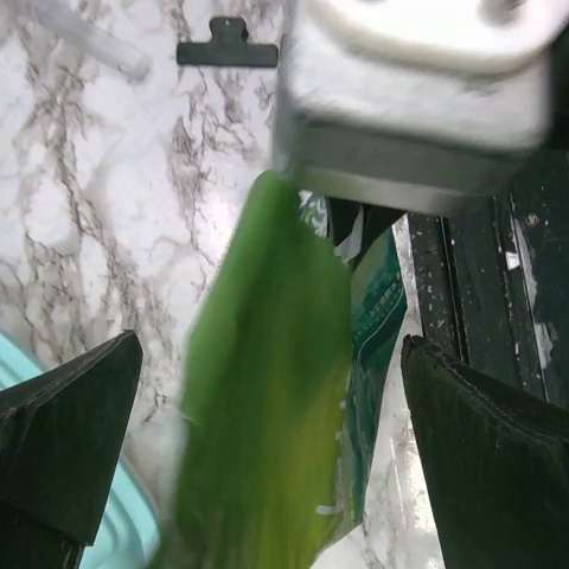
[request] Assuming the camera doesn't move, which way should the translucent white plastic handle at (139, 65) be pushed sideways so it sits in the horizontal centre of the image?
[reply] right
[request] Is the gripper currently left of the black clip at (229, 50)?
[reply] no
